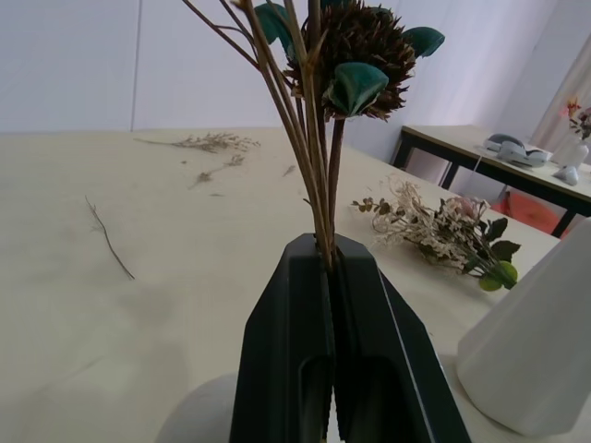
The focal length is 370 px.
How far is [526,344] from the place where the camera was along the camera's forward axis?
22.4 centimetres

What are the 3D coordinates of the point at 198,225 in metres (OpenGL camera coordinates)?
(-0.097, -0.001, -0.374)

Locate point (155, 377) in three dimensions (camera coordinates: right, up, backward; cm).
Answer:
(-7.9, -8.9, -20.8)

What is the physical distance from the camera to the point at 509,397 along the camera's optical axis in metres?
0.23

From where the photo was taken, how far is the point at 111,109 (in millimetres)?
557

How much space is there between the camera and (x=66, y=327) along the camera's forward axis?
224 millimetres

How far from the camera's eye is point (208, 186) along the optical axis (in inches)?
18.42

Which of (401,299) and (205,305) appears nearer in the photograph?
(401,299)

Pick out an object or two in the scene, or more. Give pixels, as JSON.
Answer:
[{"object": "stems", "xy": [319, 176]}]

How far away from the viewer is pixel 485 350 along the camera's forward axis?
0.814 feet

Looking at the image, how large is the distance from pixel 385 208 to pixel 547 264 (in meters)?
0.26

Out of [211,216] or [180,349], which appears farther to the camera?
[211,216]

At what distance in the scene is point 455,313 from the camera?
1.144 ft

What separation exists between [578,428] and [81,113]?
65.5 cm

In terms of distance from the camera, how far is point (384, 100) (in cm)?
10.0

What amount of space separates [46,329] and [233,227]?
199mm

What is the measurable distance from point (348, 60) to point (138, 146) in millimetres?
511

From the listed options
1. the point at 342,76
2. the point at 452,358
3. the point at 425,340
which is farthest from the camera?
the point at 452,358
